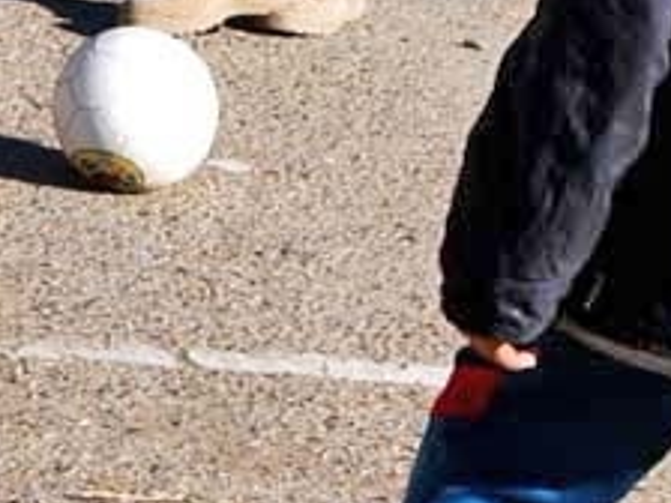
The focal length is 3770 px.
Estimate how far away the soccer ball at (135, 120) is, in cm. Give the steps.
Opposite edges: (52, 110), (220, 110)
Real size: about 25.1 cm
Size in the image = 220 - 52 = 168 px
Distance = focal length * real size / size in the image = 3770 * 25.1 / 168 = 563.3 cm
